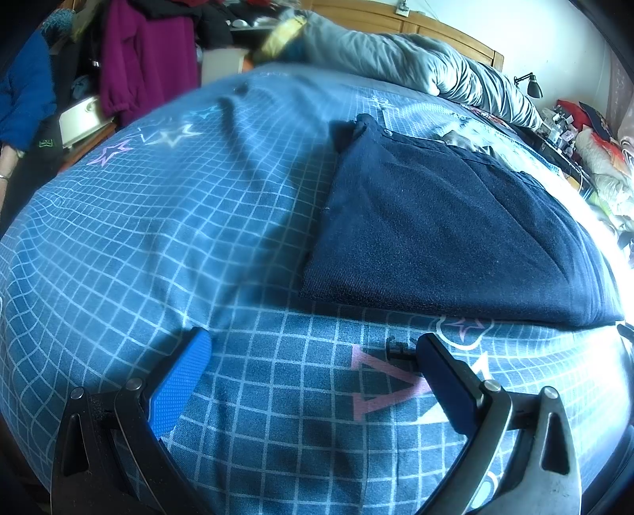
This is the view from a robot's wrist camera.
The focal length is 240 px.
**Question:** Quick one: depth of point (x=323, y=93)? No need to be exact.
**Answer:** About 43 centimetres from the camera.

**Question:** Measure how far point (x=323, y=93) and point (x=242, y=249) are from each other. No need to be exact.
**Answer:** My estimate is 45 centimetres.

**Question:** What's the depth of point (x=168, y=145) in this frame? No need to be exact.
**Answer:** 23 centimetres or so.

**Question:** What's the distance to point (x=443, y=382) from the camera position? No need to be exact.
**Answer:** About 8 centimetres from the camera.

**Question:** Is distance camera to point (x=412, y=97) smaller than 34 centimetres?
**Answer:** No.

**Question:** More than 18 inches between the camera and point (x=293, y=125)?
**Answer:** No.

